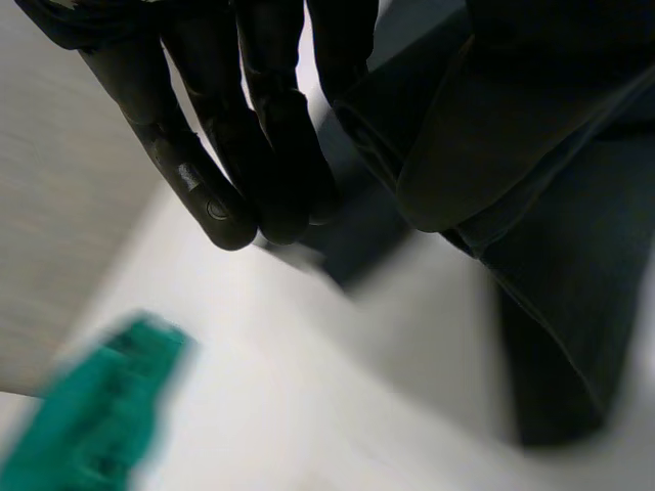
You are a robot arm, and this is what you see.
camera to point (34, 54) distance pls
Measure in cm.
55.5cm

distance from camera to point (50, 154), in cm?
59.5cm

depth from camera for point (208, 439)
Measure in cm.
33.8cm

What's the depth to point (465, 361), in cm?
23.0cm

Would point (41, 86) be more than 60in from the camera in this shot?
no

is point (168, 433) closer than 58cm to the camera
yes

